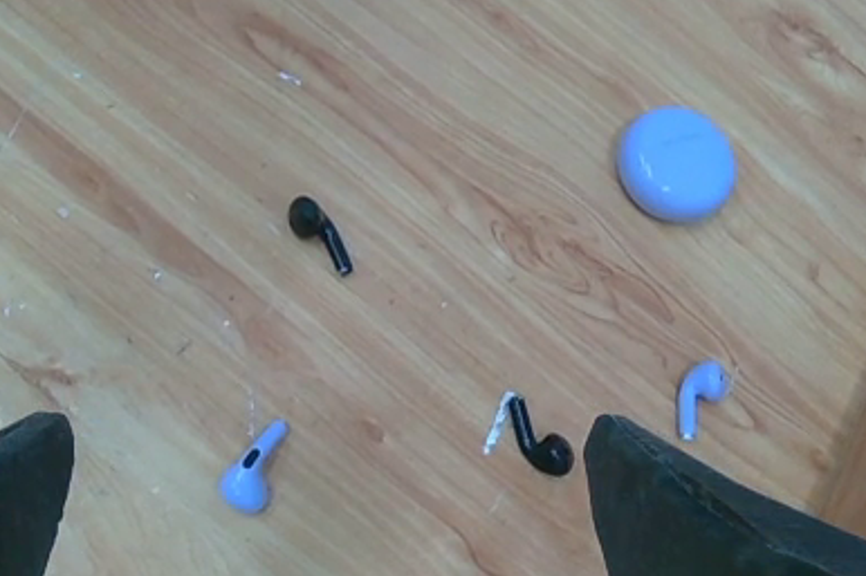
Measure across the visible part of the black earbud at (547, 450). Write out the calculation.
True size ≈ 2.9 cm
Opposite edges: (510, 415), (569, 471)
Size in pixels = √((569 - 510)² + (471 - 415)²) = 81 px
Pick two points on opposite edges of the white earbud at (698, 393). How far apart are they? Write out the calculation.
True size ≈ 2.7 cm
Opposite edges: (678, 420), (720, 365)
Size in pixels = √((720 - 678)² + (420 - 365)²) = 69 px
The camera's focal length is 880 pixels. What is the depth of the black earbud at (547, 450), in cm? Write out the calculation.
Depth = focal length · true size / size in pixels = 880 · 2.9 / 81 = 31.5 cm
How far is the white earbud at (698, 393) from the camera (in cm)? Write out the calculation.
Depth = focal length · true size / size in pixels = 880 · 2.7 / 69 = 34.4 cm
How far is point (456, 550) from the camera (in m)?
0.301
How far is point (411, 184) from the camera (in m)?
0.343
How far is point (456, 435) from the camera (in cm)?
31.4
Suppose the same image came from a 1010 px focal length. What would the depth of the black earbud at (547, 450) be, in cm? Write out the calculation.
Depth = focal length · true size / size in pixels = 1010 · 2.9 / 81 = 36.2 cm
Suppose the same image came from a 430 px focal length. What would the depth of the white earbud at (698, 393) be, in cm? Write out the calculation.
Depth = focal length · true size / size in pixels = 430 · 2.7 / 69 = 16.8 cm
